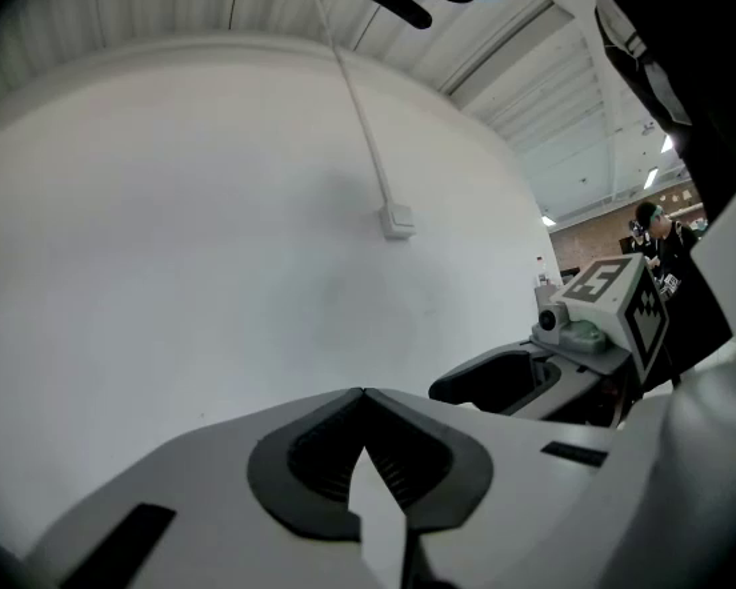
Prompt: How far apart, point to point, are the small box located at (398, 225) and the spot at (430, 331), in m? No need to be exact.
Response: 0.30 m

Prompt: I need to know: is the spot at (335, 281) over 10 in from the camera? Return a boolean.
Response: true

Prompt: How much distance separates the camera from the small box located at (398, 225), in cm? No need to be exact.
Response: 49 cm

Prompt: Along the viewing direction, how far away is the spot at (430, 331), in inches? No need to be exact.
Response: 21 in

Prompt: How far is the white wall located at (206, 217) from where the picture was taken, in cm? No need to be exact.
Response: 33 cm

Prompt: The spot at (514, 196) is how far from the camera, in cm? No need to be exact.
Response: 116 cm

